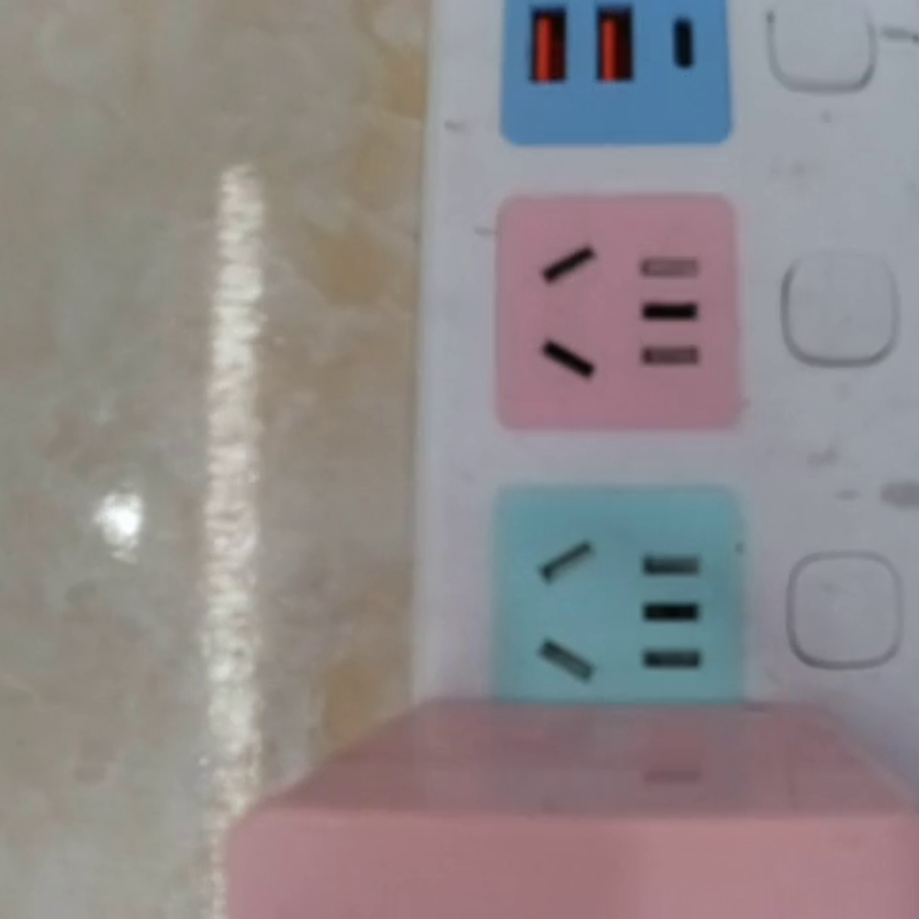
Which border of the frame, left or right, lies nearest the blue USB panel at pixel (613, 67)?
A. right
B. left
A
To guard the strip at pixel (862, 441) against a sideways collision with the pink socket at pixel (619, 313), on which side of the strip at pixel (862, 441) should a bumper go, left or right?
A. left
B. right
A
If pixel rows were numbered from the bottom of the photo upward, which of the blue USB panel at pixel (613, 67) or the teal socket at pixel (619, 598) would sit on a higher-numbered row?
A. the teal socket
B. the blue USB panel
B
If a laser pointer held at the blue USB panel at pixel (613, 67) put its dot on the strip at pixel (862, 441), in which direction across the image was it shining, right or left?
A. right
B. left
A
